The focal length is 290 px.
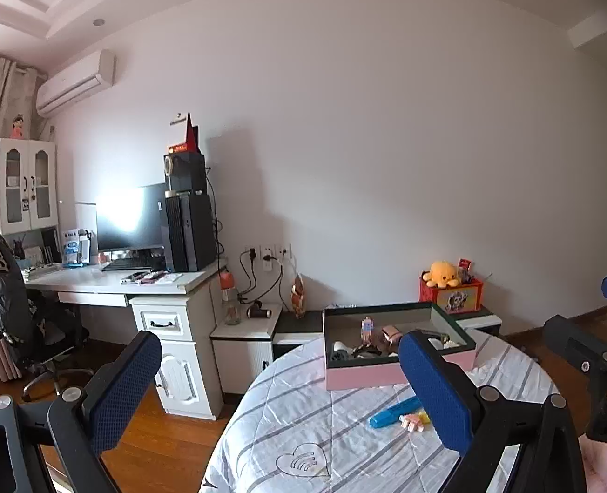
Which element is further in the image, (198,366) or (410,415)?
(198,366)

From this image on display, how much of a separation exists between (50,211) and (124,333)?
1134 millimetres

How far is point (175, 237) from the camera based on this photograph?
1227 millimetres

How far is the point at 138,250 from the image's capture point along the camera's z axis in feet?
4.972

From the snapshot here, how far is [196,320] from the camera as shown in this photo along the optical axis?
1.134 meters

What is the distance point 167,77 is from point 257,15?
708mm

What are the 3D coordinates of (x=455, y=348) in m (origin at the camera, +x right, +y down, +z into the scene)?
(0.270, 0.176, 0.428)

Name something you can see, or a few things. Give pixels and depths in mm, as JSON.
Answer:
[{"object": "blue marker", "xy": [396, 411], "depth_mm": 350}, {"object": "pink box", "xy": [371, 375], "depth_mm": 434}]

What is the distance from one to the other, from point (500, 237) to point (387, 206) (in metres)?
0.789

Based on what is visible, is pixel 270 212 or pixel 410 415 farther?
pixel 270 212

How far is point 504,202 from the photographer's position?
144.4 cm

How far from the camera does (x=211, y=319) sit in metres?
1.291

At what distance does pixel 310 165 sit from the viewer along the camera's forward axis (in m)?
1.489

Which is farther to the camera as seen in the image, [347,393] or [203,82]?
[203,82]

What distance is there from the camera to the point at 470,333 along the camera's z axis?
22.11 inches

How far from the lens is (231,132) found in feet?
4.876

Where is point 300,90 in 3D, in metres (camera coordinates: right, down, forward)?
(-0.004, -0.869, 1.435)

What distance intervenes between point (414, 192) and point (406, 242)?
28.0 centimetres
